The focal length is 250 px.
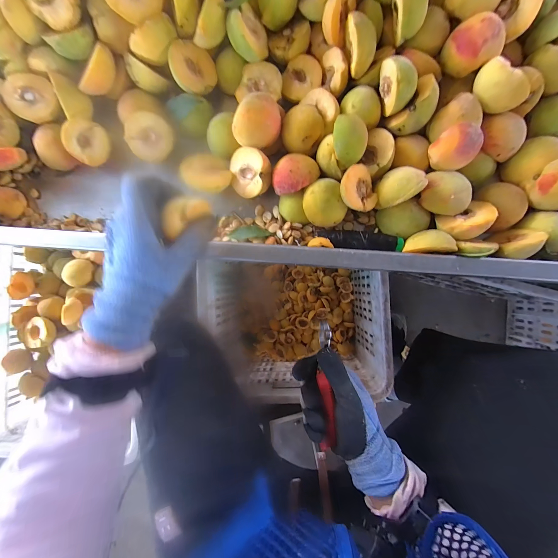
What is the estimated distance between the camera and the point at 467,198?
11.64 inches

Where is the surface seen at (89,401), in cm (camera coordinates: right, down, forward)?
(-15.9, 10.3, 20.7)

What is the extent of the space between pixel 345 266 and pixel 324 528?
9.06 inches

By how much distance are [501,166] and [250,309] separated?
602mm

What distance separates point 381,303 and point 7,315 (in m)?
0.833

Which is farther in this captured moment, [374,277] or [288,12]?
[374,277]

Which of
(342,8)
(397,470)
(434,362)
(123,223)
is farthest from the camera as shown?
(434,362)

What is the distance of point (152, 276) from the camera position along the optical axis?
208 millimetres

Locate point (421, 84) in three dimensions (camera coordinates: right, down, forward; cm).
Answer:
(16.3, -22.3, 28.3)

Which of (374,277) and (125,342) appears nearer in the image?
(125,342)

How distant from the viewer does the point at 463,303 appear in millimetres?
738

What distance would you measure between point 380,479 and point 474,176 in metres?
0.376

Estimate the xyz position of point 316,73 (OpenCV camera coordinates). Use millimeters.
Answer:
(50, -271, 325)

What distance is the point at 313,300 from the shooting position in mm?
676

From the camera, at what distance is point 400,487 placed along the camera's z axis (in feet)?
0.803

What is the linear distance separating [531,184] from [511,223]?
1.93 inches

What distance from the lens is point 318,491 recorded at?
1.002 feet

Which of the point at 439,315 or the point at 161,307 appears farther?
the point at 439,315

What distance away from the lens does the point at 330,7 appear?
284 millimetres

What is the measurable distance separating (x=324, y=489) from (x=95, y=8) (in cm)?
65.7

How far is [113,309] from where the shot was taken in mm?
204

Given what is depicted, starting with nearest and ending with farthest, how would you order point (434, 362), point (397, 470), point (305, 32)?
point (397, 470)
point (305, 32)
point (434, 362)

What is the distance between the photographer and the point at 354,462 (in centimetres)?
27.0
